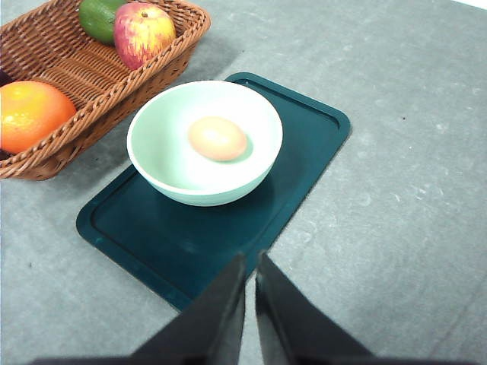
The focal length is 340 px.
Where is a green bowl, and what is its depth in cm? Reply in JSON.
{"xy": [186, 176], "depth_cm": 33.7}
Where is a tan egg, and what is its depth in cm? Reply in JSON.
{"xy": [217, 138], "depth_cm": 33.6}
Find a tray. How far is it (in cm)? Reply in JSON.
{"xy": [175, 245], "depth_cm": 30.5}
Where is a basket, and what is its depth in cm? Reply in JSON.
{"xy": [48, 49], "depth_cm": 42.4}
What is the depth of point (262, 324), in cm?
10.2
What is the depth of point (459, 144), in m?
0.373
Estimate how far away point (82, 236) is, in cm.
30.7
